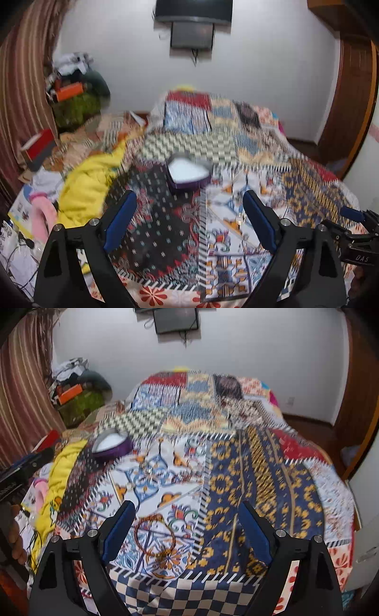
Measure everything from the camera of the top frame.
3D dist the yellow blanket at (92, 187) to pixel (247, 74):
1.588 meters
3D dist the patchwork bedspread at (305, 189) to the purple heart-shaped box at (188, 174):
0.306 meters
3D dist pixel (179, 111) to pixel (242, 82):
1.086 meters
3D dist pixel (122, 107) to pixel (181, 267):
1.687 meters
3D dist pixel (188, 55) to pixel (285, 113):
1.353 meters
closer: the purple heart-shaped box at (188, 174) or pixel (285, 113):
the purple heart-shaped box at (188, 174)
distance camera to the yellow blanket at (92, 187):
0.322 meters
deeper of pixel (179, 111) and the patchwork bedspread at (305, 189):
pixel (179, 111)
